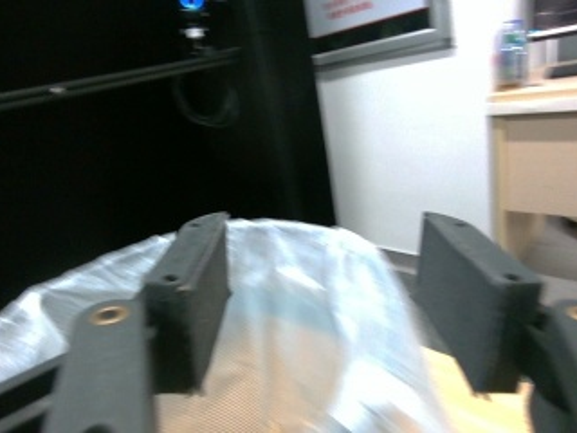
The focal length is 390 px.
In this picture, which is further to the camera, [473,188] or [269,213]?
[269,213]

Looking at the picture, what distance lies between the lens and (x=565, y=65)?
137.1cm

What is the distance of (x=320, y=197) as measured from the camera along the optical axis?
1.642 metres

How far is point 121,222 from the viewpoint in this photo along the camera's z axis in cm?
128.5

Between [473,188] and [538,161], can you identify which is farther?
[473,188]

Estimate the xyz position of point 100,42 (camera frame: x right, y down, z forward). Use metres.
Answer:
(-0.554, -0.512, 1.148)

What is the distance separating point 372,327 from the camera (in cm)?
16.3

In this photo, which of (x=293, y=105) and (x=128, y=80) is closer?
(x=128, y=80)

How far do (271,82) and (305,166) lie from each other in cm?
35.7

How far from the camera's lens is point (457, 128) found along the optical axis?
138.9 cm

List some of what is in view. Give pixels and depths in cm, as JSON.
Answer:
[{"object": "bag", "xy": [26, 332], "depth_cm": 23.9}]

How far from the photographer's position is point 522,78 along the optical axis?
4.199ft

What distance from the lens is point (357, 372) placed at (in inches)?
5.50

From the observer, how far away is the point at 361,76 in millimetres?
1547

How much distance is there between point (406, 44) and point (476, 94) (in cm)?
29.9

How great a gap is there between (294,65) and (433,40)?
0.480 m

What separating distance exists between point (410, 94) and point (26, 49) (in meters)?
1.216

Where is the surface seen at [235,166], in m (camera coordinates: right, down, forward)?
(-0.215, -0.201, 1.590)
